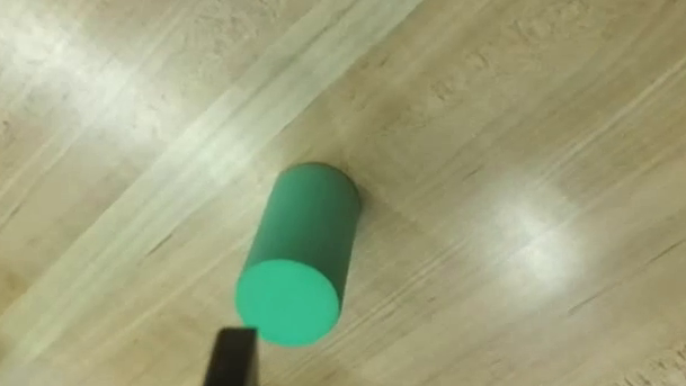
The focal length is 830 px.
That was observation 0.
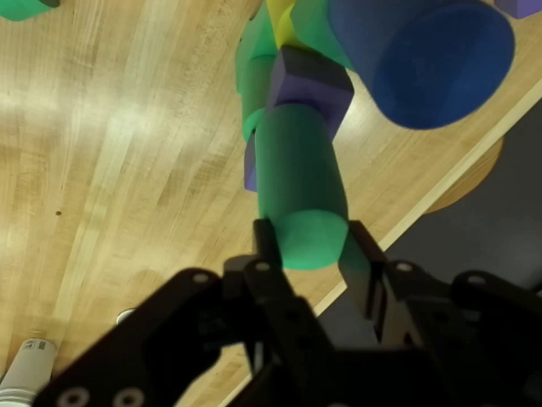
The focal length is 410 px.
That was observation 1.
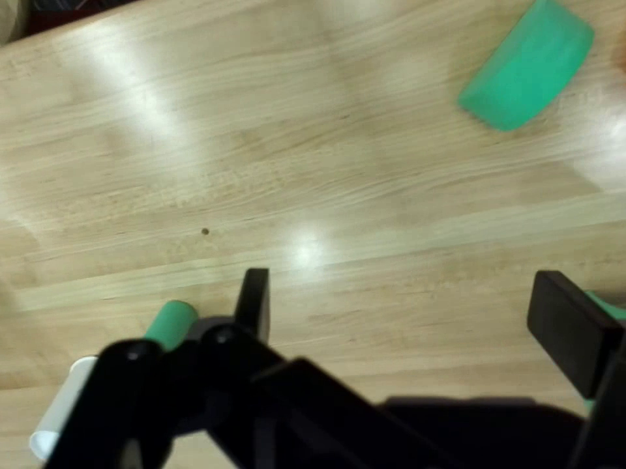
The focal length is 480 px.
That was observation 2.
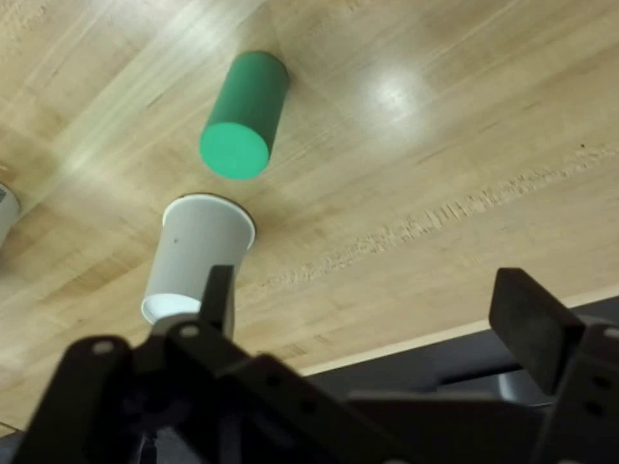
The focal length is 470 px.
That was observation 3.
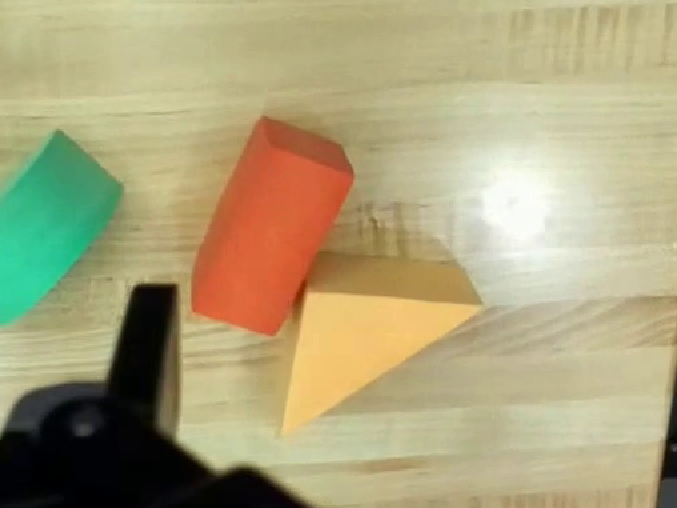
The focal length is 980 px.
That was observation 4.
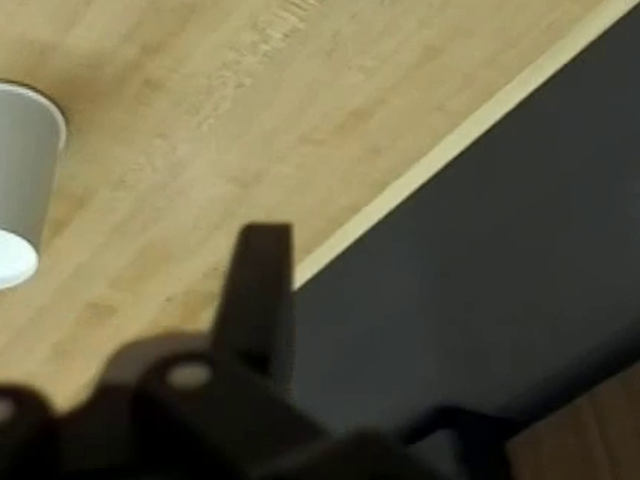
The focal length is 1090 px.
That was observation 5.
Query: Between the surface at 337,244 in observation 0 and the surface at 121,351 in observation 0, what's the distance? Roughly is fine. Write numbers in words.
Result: seventeen centimetres
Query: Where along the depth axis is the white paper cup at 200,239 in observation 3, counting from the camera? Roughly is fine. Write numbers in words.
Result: thirty-five centimetres
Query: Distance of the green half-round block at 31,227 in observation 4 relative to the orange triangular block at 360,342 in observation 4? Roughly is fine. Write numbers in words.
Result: fourteen centimetres
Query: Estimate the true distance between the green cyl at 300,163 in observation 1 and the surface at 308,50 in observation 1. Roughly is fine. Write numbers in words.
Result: eight centimetres
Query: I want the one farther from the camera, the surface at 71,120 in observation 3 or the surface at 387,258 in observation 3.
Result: the surface at 387,258 in observation 3
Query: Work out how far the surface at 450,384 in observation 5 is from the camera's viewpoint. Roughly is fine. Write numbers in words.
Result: two hundred eighty-eight centimetres
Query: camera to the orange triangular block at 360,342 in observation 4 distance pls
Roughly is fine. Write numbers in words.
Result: thirty-nine centimetres
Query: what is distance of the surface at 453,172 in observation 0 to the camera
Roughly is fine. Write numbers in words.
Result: thirty-four centimetres
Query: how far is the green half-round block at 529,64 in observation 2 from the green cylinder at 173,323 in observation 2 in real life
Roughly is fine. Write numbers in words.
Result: thirty-five centimetres
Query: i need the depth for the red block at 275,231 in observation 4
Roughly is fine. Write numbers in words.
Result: thirty-six centimetres
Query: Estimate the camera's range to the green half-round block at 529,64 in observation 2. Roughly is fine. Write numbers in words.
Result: twenty-seven centimetres
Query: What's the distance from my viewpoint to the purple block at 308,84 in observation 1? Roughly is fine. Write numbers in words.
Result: twenty centimetres
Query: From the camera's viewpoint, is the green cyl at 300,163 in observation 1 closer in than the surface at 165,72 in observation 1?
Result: yes
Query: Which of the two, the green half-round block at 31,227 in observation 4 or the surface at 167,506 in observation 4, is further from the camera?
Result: the green half-round block at 31,227 in observation 4
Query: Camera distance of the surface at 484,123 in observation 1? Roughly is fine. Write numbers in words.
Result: forty-six centimetres
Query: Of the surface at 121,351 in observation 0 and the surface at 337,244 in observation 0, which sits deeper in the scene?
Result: the surface at 121,351 in observation 0
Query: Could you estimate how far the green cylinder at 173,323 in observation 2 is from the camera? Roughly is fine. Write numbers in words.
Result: forty-four centimetres
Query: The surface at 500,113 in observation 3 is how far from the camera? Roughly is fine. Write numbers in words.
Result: thirty centimetres
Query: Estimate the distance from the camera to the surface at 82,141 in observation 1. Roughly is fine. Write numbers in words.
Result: forty-three centimetres
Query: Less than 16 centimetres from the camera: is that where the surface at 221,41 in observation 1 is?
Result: no
